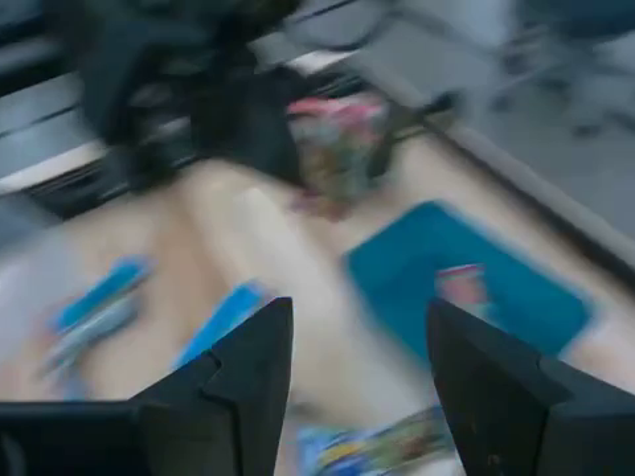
Along the gripper's pointing direction, would the teal bin at pixel column 427, row 243 lie beyond a 7 inches advance? Return a boolean.
Answer:
true
For alignment with the teal bin at pixel column 427, row 243, would you move the gripper left or right?
Answer:
right
